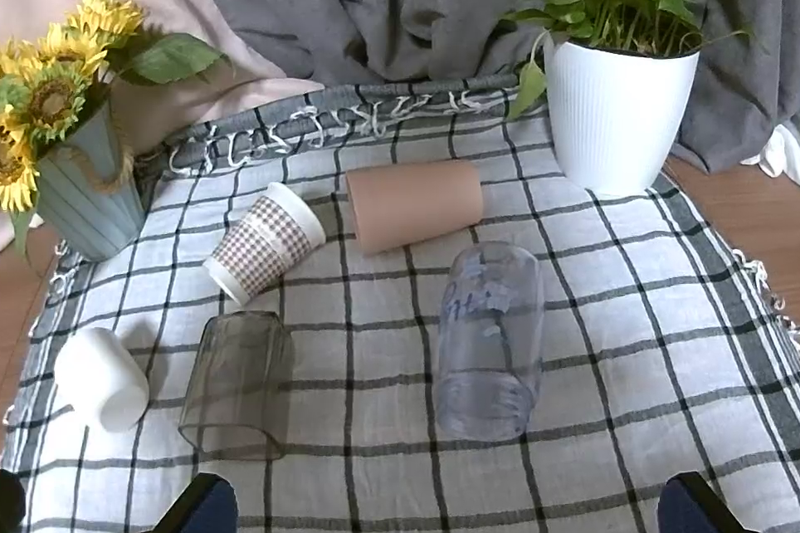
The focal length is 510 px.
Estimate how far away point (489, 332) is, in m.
0.309
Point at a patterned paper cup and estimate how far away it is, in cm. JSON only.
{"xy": [275, 237], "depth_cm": 39.4}
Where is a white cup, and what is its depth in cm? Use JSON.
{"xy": [95, 372], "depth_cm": 31.7}
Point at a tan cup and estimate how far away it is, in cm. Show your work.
Pixel: (399, 202)
Endpoints: (354, 214), (482, 190)
Span in the image = √((482 − 354)² + (214 − 190)²) = 130 px
Physical span ≈ 10.7 cm
Distance = focal length × physical span / span in the image = 510 × 10.7 / 130 = 42.0 cm
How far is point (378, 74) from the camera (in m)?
0.535
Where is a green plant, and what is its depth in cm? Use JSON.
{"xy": [635, 1], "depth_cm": 33.6}
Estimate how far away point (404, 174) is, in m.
0.400
